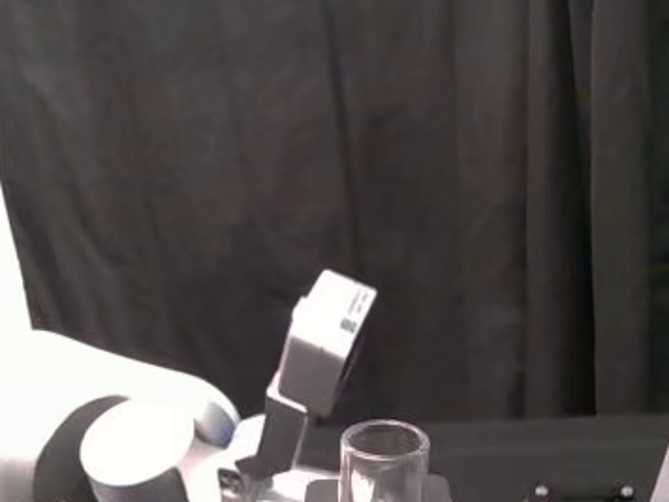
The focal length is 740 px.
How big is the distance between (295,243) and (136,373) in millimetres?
820

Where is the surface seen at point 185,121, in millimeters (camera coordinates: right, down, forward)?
(-254, -221, 1255)

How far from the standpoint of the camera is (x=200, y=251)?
1.306m

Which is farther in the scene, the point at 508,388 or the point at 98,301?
the point at 98,301

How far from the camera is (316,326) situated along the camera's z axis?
27.7 centimetres

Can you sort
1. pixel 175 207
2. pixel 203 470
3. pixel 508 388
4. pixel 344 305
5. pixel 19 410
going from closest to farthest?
pixel 344 305 < pixel 203 470 < pixel 19 410 < pixel 508 388 < pixel 175 207

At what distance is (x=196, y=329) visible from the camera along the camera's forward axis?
1.345 meters

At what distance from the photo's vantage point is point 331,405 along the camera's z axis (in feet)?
0.952

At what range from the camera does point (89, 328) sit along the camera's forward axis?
139.9 centimetres

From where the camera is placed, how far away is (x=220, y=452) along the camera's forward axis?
0.393m

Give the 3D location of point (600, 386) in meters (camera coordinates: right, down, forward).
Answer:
(0.311, 0.158, 0.866)

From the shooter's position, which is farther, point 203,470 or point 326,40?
point 326,40

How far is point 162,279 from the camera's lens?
4.388 feet

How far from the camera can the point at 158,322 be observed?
4.464ft

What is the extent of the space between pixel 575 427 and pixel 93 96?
97.3 centimetres

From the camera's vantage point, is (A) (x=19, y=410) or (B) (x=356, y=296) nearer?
(B) (x=356, y=296)

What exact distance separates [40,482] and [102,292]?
101.2cm

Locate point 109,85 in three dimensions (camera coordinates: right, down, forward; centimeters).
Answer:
(-38.9, -28.6, 127.3)

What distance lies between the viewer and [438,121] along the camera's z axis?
114.9 centimetres

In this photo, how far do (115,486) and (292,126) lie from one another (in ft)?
2.974

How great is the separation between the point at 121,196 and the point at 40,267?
0.234 m

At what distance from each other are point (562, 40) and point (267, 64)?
1.578 feet

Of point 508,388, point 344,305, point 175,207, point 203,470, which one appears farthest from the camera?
point 175,207
